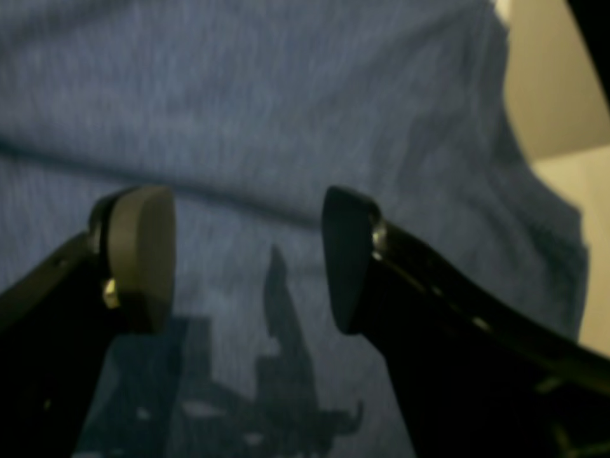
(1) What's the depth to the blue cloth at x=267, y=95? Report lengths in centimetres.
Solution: I'd estimate 19cm.
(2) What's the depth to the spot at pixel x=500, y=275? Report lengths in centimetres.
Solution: I'd estimate 25cm.
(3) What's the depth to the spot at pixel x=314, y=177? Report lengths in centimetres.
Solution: I'd estimate 20cm.
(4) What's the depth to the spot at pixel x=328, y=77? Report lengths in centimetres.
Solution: I'd estimate 21cm.
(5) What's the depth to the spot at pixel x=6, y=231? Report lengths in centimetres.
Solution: I'd estimate 13cm.
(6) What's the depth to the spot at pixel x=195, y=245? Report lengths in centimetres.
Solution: I'd estimate 17cm.
